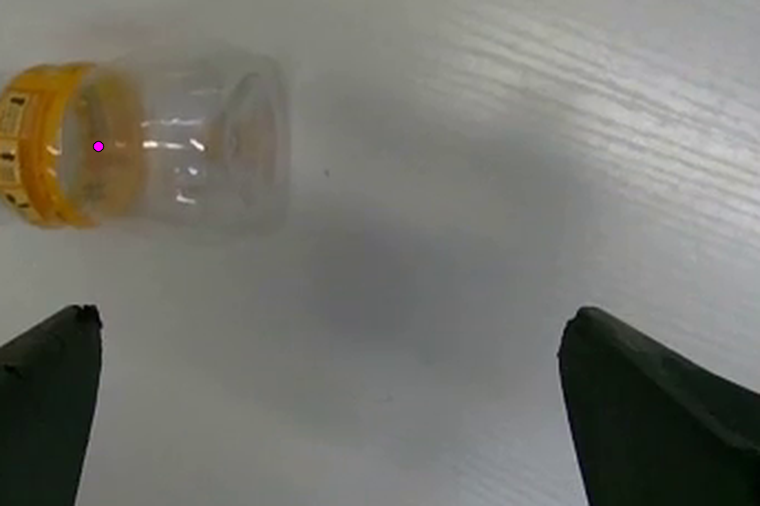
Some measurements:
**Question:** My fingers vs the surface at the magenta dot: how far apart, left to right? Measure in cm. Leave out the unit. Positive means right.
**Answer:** -7.9

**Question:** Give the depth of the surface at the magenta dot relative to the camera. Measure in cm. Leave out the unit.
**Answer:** 29.2

